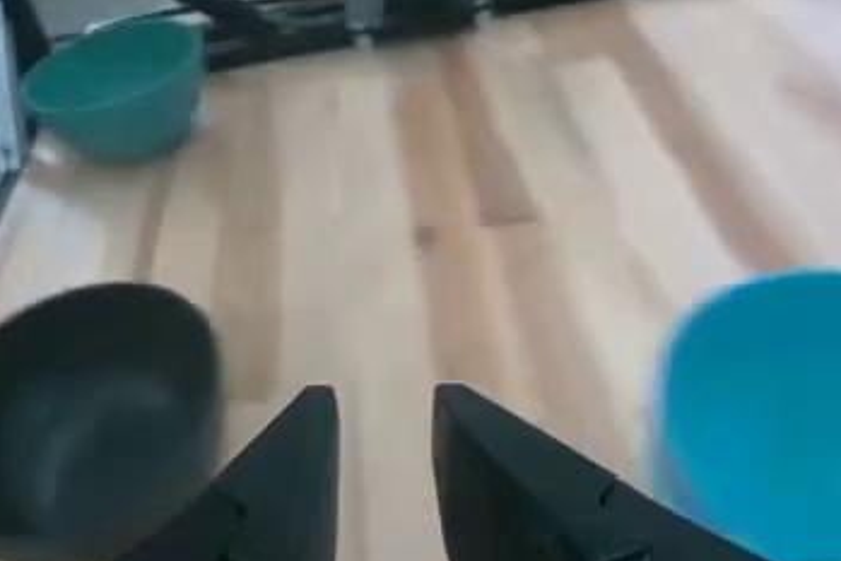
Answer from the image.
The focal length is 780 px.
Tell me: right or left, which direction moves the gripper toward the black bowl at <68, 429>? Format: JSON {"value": "left"}
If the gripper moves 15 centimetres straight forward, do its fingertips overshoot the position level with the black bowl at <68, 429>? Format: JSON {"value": false}
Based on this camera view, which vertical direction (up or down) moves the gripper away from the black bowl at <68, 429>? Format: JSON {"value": "up"}
